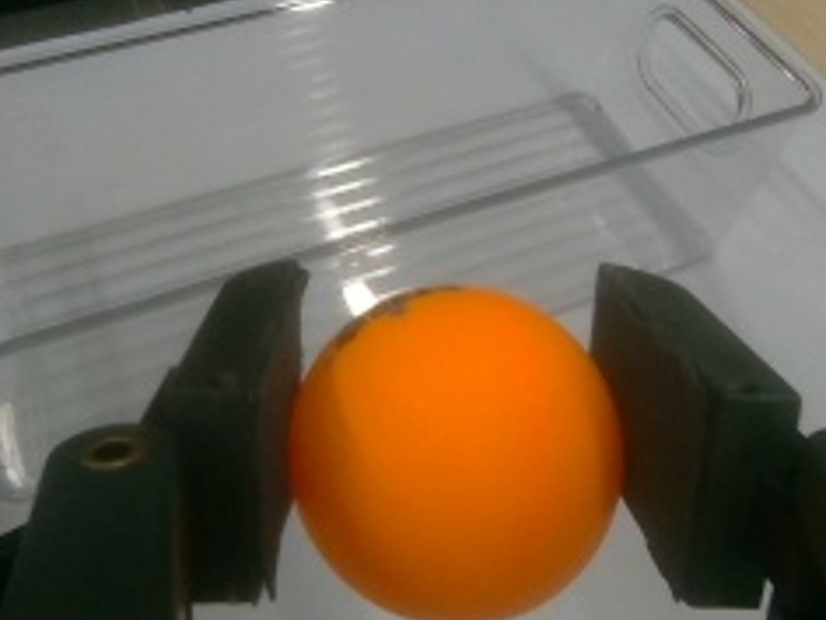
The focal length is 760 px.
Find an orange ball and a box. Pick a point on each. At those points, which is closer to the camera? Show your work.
Orange ball: pixel (456, 436), depth ≈ 6.6 cm
Box: pixel (495, 113), depth ≈ 31.4 cm
Comparison: 6.6 < 31.4
Closer: orange ball
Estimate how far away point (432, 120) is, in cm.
30.7
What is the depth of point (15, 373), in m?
0.170
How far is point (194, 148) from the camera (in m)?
0.269
